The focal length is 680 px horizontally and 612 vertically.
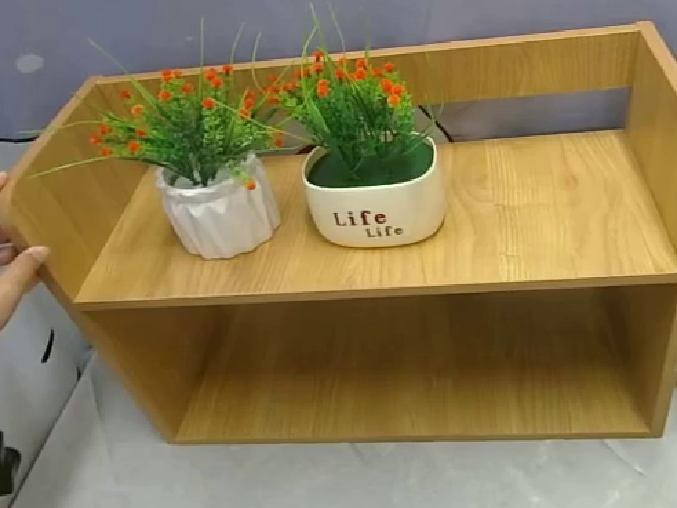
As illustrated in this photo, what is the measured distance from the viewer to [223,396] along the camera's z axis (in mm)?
791

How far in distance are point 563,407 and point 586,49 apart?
1.291ft

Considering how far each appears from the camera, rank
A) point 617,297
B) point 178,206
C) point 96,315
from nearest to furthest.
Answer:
1. point 178,206
2. point 96,315
3. point 617,297

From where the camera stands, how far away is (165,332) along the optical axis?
0.70 metres

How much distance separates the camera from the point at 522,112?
0.62m

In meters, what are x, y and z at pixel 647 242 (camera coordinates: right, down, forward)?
(0.235, -0.010, 0.504)

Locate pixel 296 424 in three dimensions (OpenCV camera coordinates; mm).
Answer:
(-43, 197, 748)

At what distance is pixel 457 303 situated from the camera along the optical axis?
0.83 m

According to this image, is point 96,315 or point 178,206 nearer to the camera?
point 178,206

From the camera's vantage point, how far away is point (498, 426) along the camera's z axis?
697 mm

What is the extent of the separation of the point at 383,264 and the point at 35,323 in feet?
1.54

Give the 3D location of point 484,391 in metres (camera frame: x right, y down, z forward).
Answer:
(0.155, 0.159, 0.730)

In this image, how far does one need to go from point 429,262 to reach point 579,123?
9.12 inches

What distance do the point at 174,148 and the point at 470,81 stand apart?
26.3 cm

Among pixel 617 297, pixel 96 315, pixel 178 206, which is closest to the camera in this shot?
pixel 178 206

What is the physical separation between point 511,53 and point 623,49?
9.4 centimetres

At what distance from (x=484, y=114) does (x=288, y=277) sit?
257 mm

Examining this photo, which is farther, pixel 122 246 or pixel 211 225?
pixel 122 246

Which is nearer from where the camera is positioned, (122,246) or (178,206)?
(178,206)

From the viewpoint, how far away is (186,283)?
1.877 ft

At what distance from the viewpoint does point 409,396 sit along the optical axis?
745mm

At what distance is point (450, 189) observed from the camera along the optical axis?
1.956 ft

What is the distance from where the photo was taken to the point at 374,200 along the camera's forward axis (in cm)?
52.0
